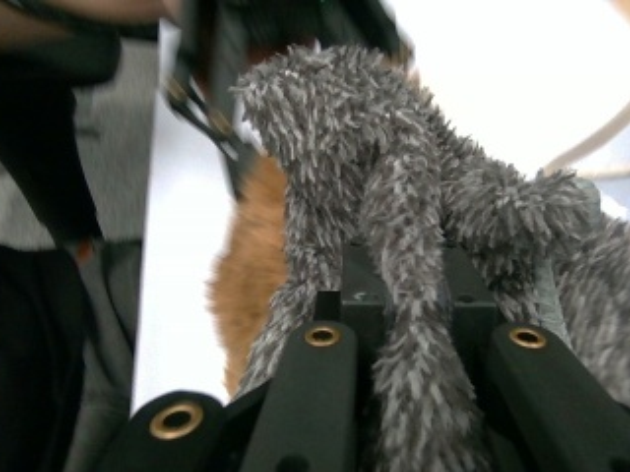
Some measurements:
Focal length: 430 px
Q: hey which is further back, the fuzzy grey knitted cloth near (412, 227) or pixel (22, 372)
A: Pixel (22, 372).
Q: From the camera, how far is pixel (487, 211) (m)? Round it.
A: Approx. 0.10 m.
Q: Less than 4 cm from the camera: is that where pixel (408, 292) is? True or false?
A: False.
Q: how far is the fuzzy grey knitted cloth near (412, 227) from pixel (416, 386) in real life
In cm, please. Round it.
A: Approx. 3 cm.
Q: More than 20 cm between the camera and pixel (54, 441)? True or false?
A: True.
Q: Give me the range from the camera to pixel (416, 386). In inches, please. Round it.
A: Approx. 3 in.
